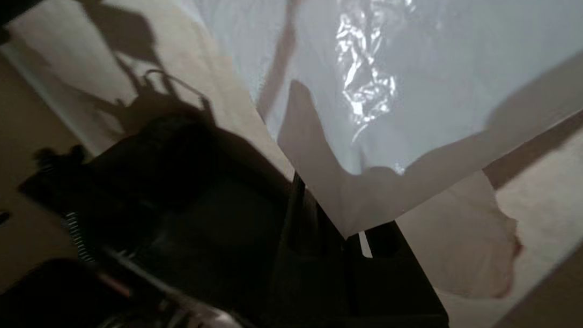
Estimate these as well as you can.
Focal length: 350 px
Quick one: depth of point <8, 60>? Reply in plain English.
0.872 m from the camera.
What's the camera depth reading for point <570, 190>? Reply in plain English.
I'd say 0.324 m.
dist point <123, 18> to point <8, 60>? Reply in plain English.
About 0.586 m.
